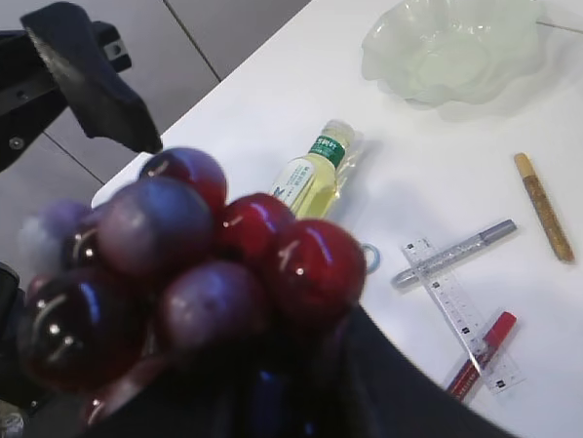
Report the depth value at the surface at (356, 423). 2.9 inches.
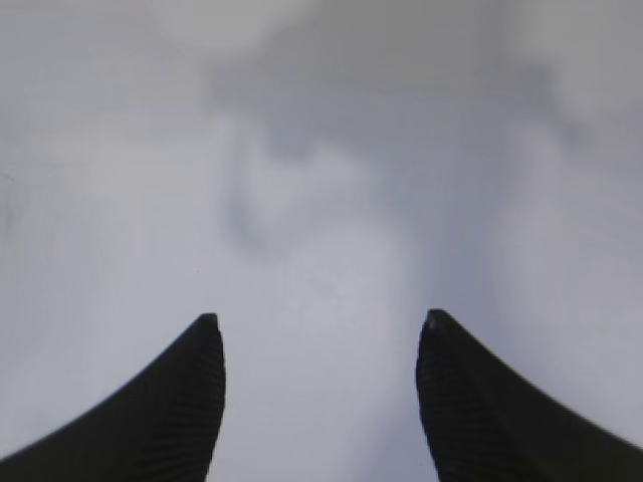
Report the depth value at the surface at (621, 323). 10.0 inches.
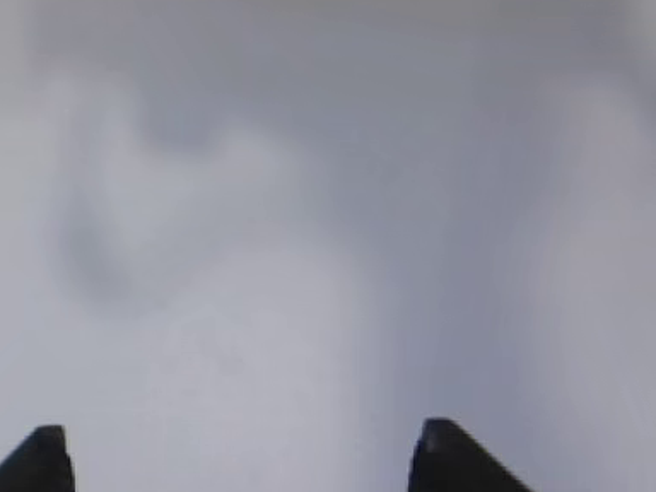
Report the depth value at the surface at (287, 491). 10.4 inches.
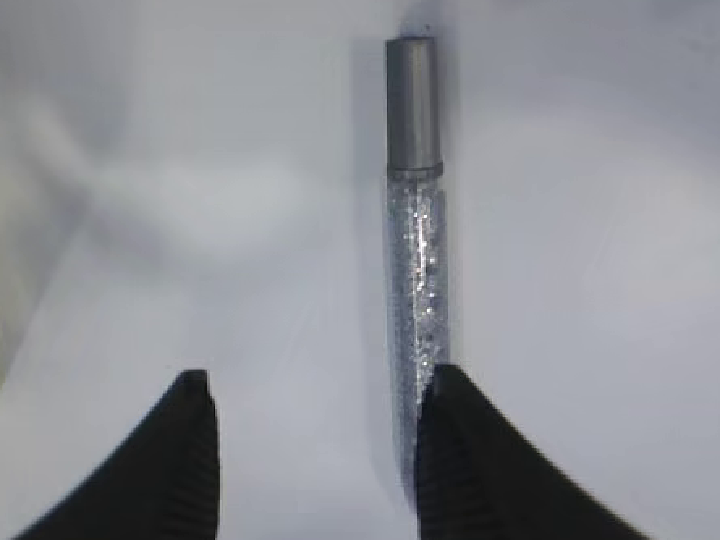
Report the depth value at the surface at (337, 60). 7.6 inches.
